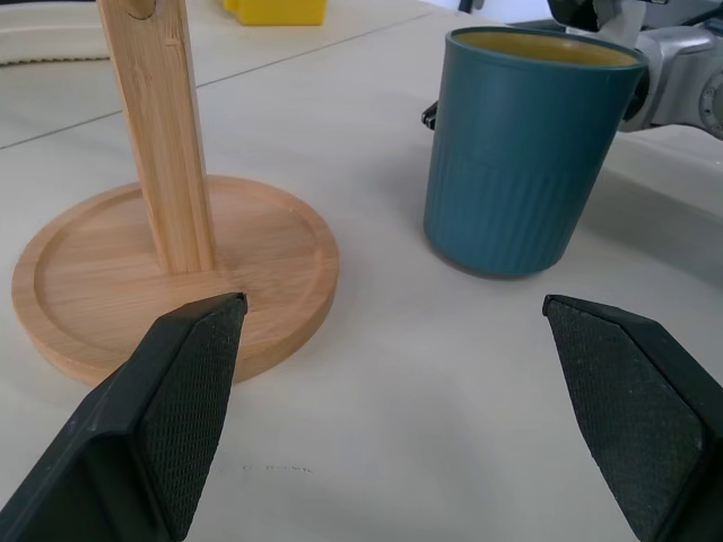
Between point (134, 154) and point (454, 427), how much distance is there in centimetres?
14.0

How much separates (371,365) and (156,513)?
0.112 m

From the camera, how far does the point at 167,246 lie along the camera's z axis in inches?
6.73

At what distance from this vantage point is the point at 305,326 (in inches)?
6.69

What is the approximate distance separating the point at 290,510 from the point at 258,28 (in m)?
0.503

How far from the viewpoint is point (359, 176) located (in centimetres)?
27.3

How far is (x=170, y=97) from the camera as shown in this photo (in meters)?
0.136

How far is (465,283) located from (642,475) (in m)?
0.145

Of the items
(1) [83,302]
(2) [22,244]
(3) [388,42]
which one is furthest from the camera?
(3) [388,42]

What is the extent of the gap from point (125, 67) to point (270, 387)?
0.110 meters

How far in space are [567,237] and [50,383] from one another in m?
0.216

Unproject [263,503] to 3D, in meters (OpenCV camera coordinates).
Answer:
(-0.028, 0.066, 0.126)

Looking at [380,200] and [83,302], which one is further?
[380,200]

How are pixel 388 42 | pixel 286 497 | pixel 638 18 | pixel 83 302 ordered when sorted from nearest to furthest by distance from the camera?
1. pixel 286 497
2. pixel 83 302
3. pixel 638 18
4. pixel 388 42

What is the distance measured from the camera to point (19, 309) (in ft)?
0.516

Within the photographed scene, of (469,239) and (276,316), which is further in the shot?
(469,239)

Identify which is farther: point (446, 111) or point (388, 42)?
point (388, 42)

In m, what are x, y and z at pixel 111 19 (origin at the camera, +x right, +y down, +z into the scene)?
(-0.066, -0.067, 0.118)

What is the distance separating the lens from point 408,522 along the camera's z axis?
4.98 inches

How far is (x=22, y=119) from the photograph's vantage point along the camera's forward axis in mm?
273

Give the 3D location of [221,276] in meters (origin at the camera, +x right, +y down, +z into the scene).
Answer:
(-0.057, 0.002, 0.183)

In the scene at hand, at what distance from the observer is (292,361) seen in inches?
6.61

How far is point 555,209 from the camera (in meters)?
0.191
